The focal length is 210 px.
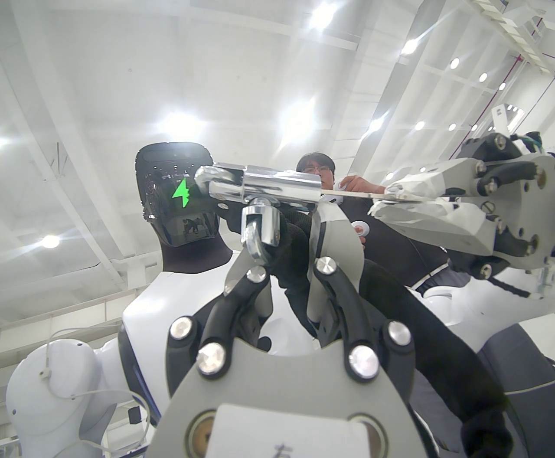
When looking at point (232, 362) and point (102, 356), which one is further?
point (102, 356)

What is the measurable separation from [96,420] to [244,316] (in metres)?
0.398

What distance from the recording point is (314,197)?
0.106 metres

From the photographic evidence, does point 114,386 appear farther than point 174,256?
No

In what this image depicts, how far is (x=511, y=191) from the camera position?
0.113m

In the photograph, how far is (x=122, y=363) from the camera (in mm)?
267

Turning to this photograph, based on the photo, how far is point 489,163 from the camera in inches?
4.51

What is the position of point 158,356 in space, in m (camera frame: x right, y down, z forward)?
(-0.160, 0.173, 0.250)

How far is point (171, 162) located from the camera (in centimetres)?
39.8

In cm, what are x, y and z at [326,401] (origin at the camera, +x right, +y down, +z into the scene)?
(1.0, 4.5, 5.0)

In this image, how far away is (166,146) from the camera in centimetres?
40.1

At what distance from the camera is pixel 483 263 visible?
115 millimetres

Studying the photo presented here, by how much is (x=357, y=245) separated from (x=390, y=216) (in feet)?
0.087

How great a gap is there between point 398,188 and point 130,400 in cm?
42.7

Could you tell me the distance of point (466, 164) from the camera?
4.07 inches

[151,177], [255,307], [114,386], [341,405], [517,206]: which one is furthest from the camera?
[151,177]
